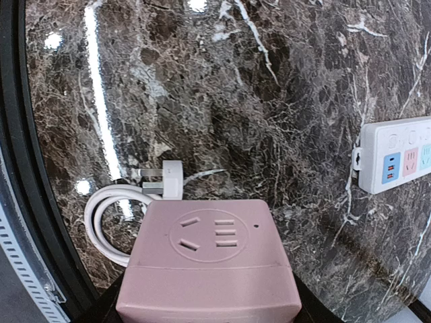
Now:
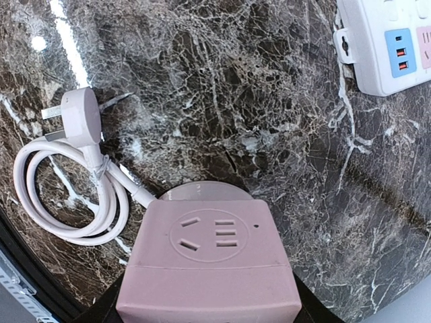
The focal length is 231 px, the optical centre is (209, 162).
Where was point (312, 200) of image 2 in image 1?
[314, 252]
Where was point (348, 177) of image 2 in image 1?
[339, 239]
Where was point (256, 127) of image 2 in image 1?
[294, 204]
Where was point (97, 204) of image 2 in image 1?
hidden
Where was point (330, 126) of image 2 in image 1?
[335, 207]
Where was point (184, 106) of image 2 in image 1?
[257, 185]
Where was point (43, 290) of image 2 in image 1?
[75, 298]
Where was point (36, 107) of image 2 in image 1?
[141, 158]
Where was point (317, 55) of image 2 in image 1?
[340, 163]
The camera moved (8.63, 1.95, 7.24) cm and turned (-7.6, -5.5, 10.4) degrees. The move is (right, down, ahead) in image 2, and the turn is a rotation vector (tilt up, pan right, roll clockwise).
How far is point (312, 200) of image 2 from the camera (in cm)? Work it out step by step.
In image 1: (314, 252)
Lens distortion: too large to triangulate
Depth by eye ≈ 18.4 cm
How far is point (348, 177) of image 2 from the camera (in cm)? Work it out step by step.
In image 1: (339, 239)
Lens distortion: too large to triangulate
Depth by eye ≈ 18.0 cm
